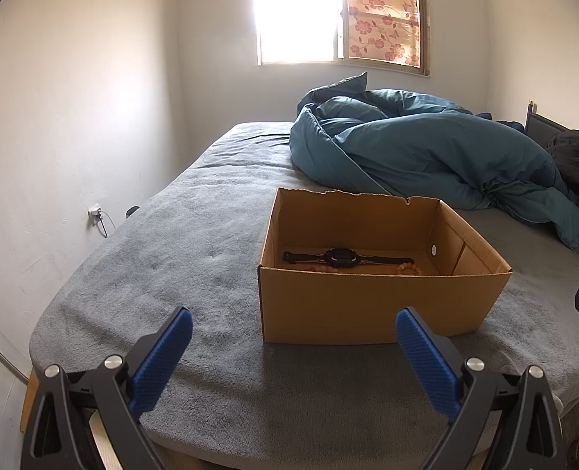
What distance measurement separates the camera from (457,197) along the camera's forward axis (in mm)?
624

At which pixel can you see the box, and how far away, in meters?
(368, 306), 0.237 meters

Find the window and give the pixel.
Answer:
(340, 15)

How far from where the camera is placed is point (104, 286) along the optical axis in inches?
13.05

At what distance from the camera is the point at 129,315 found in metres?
0.29

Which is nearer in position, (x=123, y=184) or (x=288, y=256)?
(x=288, y=256)

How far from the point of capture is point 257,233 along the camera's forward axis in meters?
0.48

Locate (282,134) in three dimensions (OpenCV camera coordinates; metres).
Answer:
(-0.033, -0.466, 1.111)

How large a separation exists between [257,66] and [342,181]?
5.280 ft

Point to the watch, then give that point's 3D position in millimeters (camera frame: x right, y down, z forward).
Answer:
[341,258], at (86, 38, 410)

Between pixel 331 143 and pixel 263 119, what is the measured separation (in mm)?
1474

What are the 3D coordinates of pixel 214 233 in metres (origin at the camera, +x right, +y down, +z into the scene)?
(-0.146, -0.004, 0.478)

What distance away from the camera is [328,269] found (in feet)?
1.32

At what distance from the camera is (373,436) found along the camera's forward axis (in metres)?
0.18

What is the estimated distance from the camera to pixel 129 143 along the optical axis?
1.30 metres

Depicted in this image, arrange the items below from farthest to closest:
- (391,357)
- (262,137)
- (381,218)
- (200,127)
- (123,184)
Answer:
(200,127), (123,184), (262,137), (381,218), (391,357)

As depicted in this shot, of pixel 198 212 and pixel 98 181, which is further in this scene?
pixel 98 181

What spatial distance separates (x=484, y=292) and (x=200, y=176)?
0.80 metres

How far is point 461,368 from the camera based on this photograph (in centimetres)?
6.2

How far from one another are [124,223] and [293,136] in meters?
0.61
